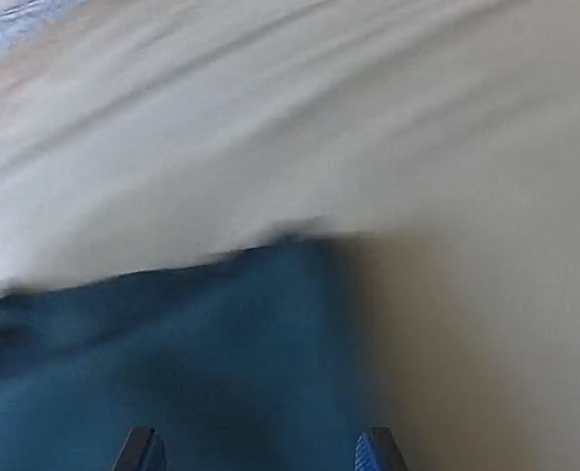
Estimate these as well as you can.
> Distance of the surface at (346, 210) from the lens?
315 mm
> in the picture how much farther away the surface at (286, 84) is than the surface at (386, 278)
231 mm
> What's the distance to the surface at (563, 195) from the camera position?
263 mm
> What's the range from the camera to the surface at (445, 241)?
270 mm
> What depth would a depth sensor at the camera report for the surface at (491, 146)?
313 mm
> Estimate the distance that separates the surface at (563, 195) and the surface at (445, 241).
71 mm
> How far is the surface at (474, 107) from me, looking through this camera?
352 mm
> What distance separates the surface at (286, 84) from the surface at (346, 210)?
224 mm
